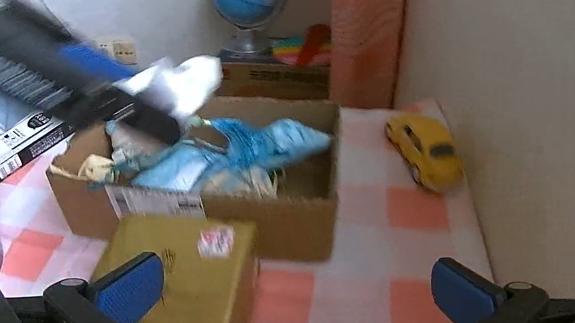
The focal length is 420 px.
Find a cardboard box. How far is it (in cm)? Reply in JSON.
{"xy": [296, 224], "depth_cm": 28.2}
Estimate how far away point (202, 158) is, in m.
0.35
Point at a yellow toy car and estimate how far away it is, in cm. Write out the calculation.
Pixel: (423, 140)
Edge pixels: (407, 162), (450, 135)
Size in pixels = √((450 - 407)² + (162 - 135)²) = 51 px
Physical size ≈ 5.0 cm
Depth = focal length × physical size / size in pixels = 420 × 5.0 / 51 = 41.2 cm
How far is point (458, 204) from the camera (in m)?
0.36
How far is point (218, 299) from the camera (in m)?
0.21
